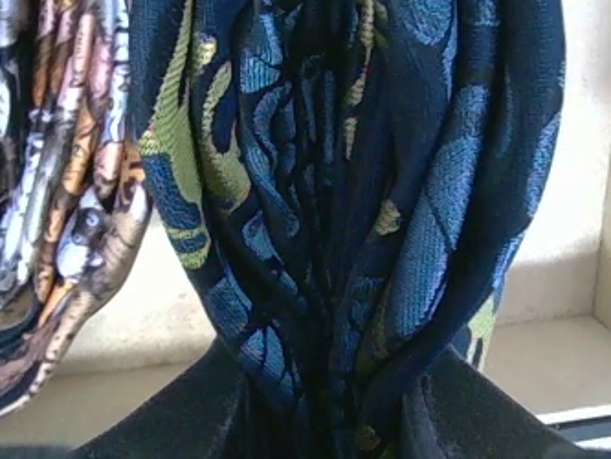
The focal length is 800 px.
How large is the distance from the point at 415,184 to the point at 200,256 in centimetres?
2.6

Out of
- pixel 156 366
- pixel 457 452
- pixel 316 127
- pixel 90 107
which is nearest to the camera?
pixel 457 452

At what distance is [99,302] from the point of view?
126mm

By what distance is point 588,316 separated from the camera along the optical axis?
0.219 meters

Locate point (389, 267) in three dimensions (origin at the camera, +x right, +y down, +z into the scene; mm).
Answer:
(10, 4, 93)

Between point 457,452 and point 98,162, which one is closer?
point 457,452

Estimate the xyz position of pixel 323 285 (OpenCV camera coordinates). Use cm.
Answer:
(0.2, 0.7, 10.1)

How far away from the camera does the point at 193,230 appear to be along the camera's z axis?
0.091 m

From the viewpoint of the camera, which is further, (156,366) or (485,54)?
(156,366)

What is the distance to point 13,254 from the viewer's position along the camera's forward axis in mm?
140

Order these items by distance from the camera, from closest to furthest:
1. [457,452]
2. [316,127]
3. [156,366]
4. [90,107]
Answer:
[457,452]
[316,127]
[90,107]
[156,366]

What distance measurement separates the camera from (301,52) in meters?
0.095

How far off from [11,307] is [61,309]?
1.5cm

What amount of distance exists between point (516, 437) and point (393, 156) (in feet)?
0.108

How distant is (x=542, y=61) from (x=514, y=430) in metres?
0.038

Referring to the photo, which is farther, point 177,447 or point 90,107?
point 90,107

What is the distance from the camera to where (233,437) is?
81 millimetres

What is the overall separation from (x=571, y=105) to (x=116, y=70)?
124mm

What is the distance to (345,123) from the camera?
0.095 meters

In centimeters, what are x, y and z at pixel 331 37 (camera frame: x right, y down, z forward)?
(0.3, -2.3, 9.4)

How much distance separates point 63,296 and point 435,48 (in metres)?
0.077

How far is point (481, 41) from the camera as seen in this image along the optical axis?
80 mm

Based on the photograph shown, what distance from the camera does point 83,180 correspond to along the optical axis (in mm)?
130
